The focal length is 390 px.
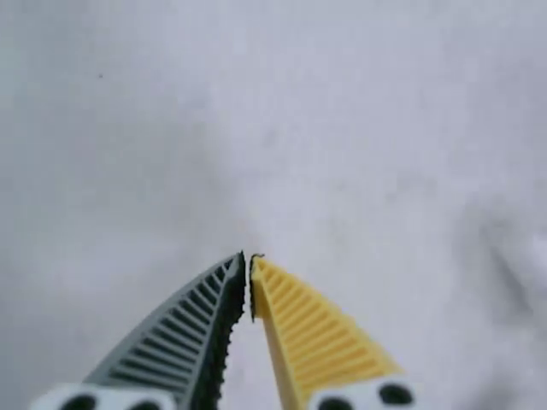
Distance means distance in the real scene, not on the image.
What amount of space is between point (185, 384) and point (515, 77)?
0.492ft

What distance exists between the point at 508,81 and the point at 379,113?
0.048 meters

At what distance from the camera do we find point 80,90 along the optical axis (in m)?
0.149

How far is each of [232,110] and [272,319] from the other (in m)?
0.082

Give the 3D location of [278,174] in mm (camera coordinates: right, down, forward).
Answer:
(1, -12, 149)

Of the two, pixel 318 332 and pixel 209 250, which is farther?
pixel 209 250

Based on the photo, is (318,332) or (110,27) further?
(110,27)

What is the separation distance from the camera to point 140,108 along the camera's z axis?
0.149 m

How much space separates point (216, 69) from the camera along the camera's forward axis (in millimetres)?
146

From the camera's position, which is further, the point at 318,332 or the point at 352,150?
the point at 352,150

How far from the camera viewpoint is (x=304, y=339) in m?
0.093

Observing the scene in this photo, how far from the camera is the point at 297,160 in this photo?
14.9 cm

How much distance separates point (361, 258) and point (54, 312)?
12.8 centimetres

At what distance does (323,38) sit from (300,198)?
0.196ft

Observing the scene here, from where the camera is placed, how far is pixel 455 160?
0.480 feet

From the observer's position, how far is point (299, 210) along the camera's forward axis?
15.1cm

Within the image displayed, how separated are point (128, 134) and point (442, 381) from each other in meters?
0.158

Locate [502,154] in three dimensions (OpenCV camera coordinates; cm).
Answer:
(8.6, -1.9, 14.6)

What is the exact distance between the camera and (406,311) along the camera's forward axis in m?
0.153

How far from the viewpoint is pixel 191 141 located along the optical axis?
0.149 meters

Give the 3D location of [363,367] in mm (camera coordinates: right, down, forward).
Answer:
(19, 35, 84)
